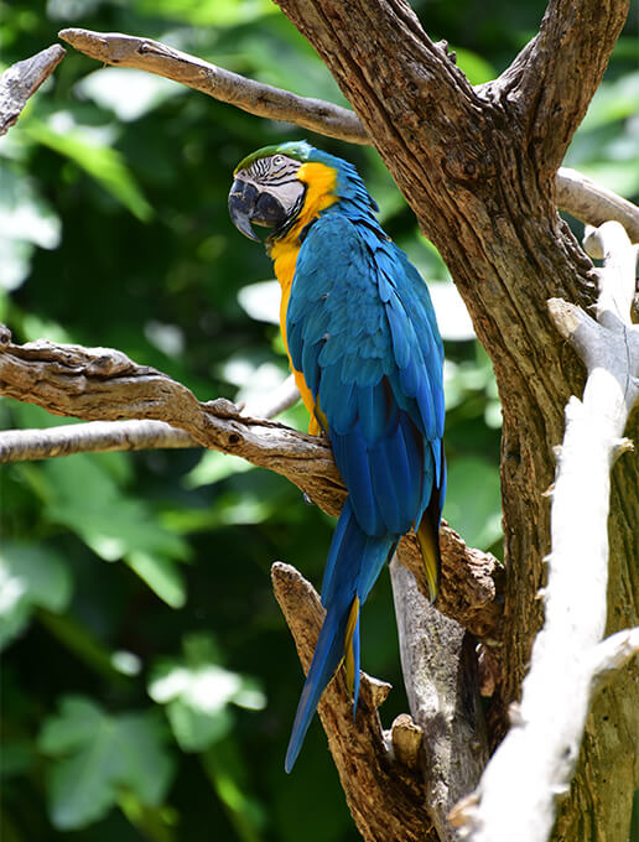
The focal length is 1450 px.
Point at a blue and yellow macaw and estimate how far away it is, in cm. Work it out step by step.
Pixel: (353, 380)
Endpoints: (323, 152), (353, 702)
Apparent span = sqrt((353 - 323)^2 + (702 - 152)^2) = 551 px
True span: about 69.0 cm
Distance from the camera = focal length * true span / apparent span = 1450 * 69.0 / 551 = 181.6 cm
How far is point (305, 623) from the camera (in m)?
1.752
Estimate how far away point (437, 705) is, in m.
1.803
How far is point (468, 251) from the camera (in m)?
1.707
